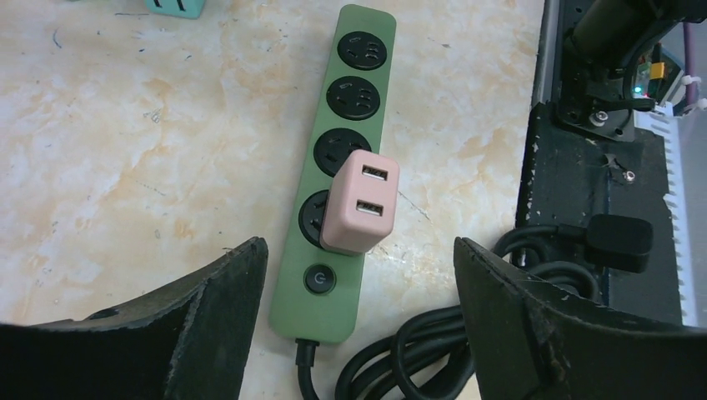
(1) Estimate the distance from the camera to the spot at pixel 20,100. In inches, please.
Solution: 9.4
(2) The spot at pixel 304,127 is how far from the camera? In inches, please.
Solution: 10.4
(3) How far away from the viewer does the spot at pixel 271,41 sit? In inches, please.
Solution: 11.5
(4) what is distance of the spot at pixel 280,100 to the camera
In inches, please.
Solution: 10.7
